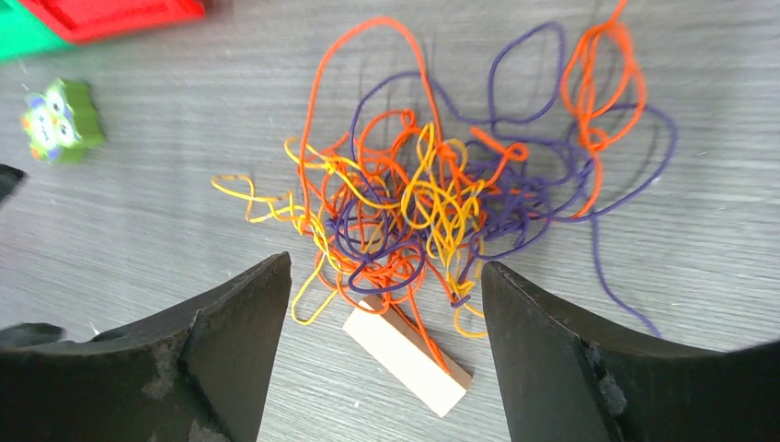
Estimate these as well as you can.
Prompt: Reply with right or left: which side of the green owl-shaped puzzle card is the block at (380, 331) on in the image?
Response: right

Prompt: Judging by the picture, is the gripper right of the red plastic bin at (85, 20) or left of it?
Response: right

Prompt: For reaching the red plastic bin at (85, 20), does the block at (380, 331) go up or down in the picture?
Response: up

